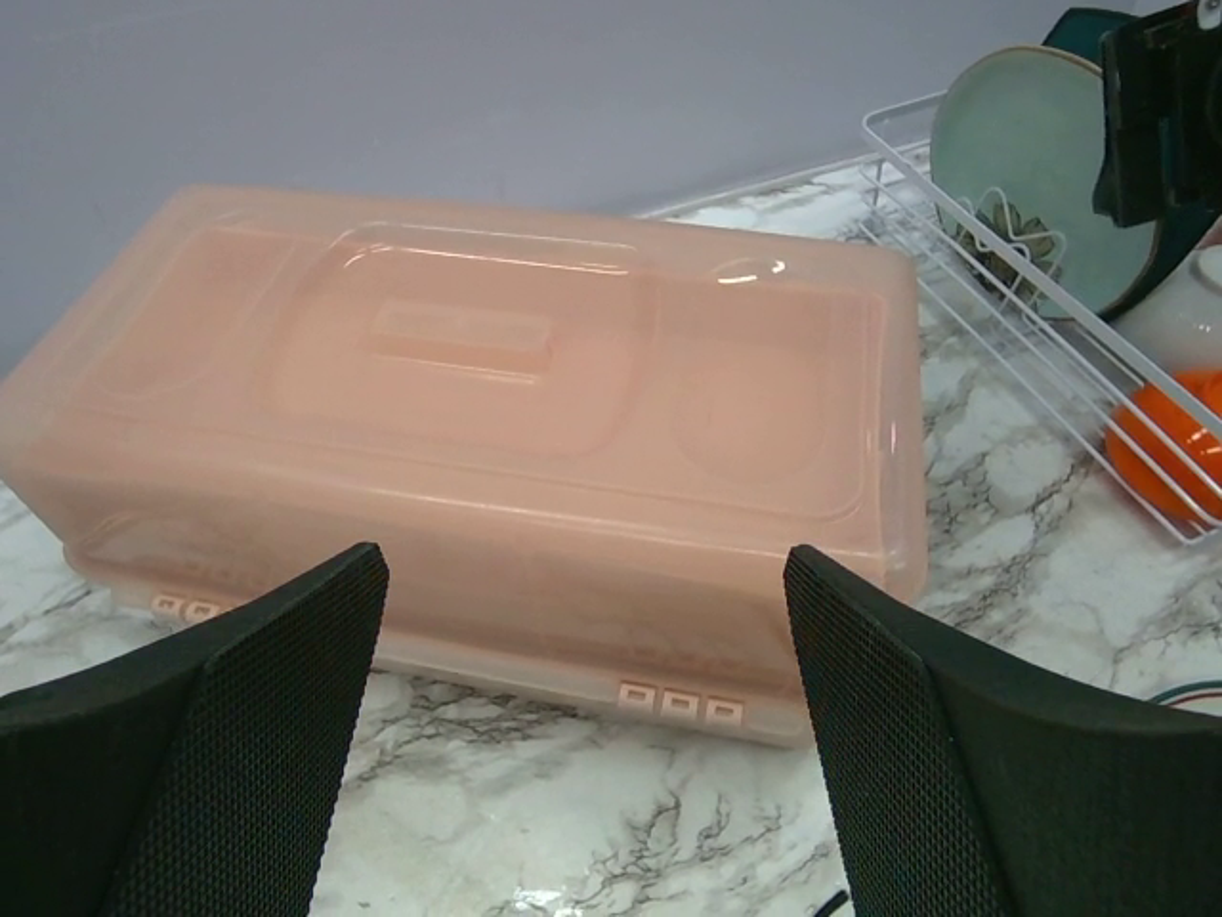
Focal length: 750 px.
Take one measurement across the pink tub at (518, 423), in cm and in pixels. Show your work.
Physical size ≈ 23.5 cm
Opposite edges: (441, 677), (494, 208)
Size in pixels = sqrt((494 - 441)^2 + (677 - 208)^2) = 472 px
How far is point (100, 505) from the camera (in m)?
0.331
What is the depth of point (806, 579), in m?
0.136
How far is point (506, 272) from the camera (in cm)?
36.0
